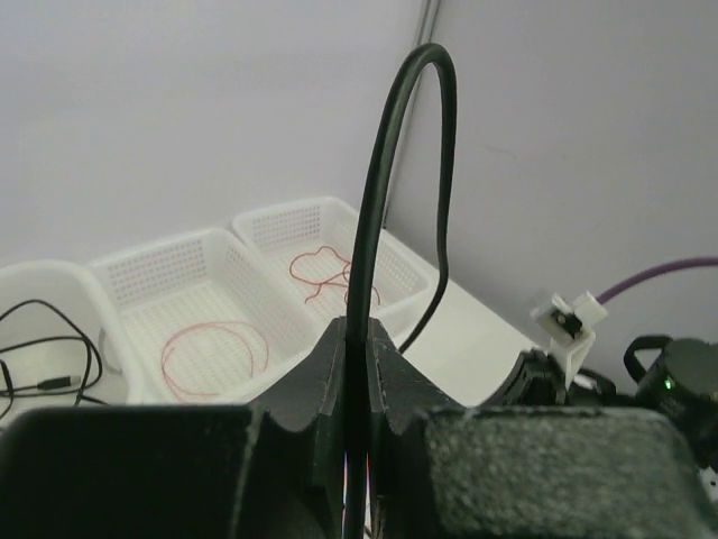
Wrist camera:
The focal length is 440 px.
As seen in the photo, which lies farther from the camera: point (417,359) or point (2,206)?
Point (417,359) is further.
Depth of point (591,63) from the viewer?
710 millimetres.
What's the range from the camera to point (98,195)?
Looks like 655 millimetres.
Distance, point (603,206) to point (98,195)?
My estimate is 831 millimetres.
